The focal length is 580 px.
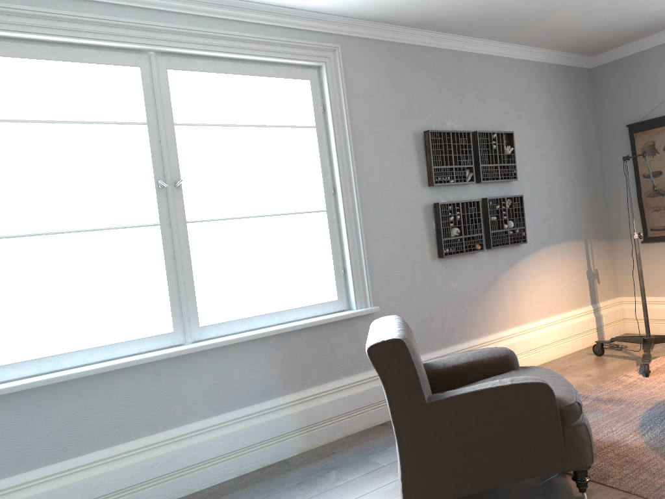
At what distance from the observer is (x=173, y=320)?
3176 mm

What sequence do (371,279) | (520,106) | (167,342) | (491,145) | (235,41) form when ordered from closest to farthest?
(167,342)
(235,41)
(371,279)
(491,145)
(520,106)

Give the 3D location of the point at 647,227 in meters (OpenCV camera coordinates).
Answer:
(2.97, -0.18, 5.44)

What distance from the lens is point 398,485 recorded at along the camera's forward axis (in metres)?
2.85

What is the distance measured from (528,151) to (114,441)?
400 cm

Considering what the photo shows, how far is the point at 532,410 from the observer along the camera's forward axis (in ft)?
7.92

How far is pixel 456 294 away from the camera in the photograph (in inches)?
174

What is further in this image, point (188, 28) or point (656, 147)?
point (656, 147)

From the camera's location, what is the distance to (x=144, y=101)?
3174 millimetres

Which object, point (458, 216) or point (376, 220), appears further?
point (458, 216)

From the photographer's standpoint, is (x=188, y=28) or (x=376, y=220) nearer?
(x=188, y=28)

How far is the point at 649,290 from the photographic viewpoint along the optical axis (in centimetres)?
551

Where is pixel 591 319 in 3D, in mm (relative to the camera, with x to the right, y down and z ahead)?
(2409, 691, 5361)

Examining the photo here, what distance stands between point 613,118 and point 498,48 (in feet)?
5.21

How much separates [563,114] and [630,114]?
667 millimetres

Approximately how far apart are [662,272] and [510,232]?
1777 mm

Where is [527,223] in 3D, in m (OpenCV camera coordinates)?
(1.69, -0.20, 4.99)

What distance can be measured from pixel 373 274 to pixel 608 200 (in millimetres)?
3113

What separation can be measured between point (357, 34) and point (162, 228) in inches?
77.2

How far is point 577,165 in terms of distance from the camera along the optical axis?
18.0ft

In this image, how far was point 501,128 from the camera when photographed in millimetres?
4872

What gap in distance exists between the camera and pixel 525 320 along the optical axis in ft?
16.0

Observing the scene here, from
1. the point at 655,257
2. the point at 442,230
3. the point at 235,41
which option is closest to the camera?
the point at 235,41
